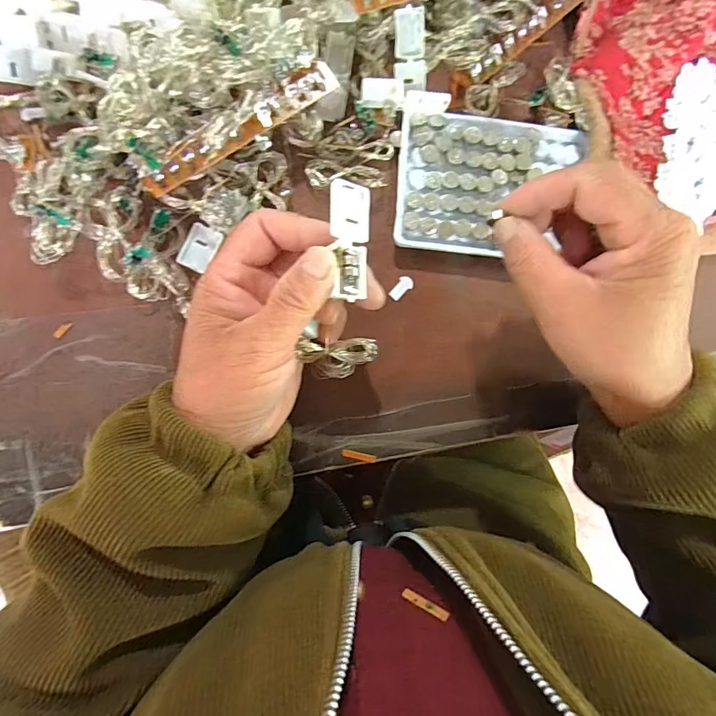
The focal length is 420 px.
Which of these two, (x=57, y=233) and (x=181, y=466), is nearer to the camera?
(x=181, y=466)

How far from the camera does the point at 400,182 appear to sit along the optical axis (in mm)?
267

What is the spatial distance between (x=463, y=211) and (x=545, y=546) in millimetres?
257

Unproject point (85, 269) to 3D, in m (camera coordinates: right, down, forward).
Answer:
(-0.168, -0.055, 0.259)

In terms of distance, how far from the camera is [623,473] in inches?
8.18

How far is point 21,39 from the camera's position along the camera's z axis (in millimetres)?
243

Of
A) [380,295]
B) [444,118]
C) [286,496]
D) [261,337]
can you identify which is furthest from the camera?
[444,118]

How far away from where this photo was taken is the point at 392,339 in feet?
0.903

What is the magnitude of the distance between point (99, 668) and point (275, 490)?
10.4 centimetres

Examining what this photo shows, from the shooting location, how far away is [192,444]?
190 mm

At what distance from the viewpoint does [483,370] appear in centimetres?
28.2

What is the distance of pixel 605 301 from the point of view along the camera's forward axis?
18.4 centimetres

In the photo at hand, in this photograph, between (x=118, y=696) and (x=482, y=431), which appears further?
(x=482, y=431)

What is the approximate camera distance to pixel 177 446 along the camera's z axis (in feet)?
0.625

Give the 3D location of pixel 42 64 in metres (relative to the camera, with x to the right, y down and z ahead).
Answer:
(-0.188, -0.176, 0.245)

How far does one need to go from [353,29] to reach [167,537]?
0.316 metres

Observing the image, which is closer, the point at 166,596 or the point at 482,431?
the point at 166,596

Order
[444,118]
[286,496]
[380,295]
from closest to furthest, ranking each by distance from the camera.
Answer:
1. [380,295]
2. [286,496]
3. [444,118]

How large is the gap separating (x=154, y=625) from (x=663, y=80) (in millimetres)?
435

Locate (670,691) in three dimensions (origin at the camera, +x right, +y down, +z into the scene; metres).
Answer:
(0.112, 0.119, 0.159)

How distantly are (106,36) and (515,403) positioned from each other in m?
0.338

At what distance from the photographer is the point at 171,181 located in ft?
0.783

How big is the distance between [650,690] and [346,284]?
196mm
